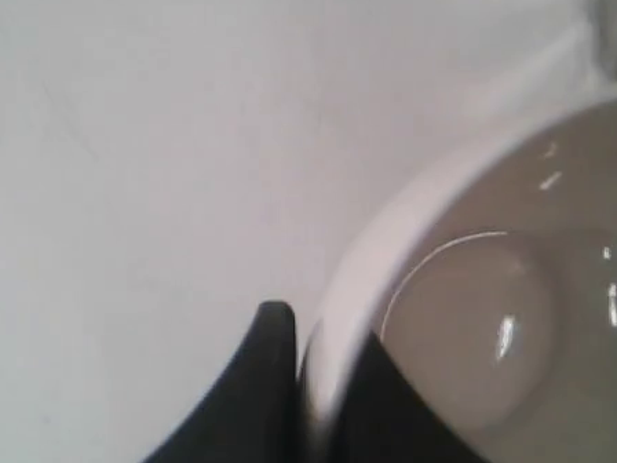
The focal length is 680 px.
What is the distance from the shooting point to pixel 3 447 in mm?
182

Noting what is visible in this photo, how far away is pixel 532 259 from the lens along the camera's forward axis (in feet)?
0.574

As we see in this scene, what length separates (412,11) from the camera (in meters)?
0.197

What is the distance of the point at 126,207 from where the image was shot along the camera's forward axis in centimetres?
18.6

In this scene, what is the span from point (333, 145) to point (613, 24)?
9.5cm

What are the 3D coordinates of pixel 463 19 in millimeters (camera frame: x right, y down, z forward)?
(46, -63, 199)

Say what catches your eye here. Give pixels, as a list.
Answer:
- white bowl [551,328]

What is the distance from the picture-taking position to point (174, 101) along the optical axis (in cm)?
18.8

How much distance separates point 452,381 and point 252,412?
107 mm

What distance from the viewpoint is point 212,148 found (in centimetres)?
18.9

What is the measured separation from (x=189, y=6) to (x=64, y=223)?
7.0cm

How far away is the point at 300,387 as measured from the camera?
95 millimetres

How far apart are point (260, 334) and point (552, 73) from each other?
0.142 m

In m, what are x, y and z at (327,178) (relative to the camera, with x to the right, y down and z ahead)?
(0.005, -0.015, 0.194)

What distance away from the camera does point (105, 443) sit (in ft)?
0.605
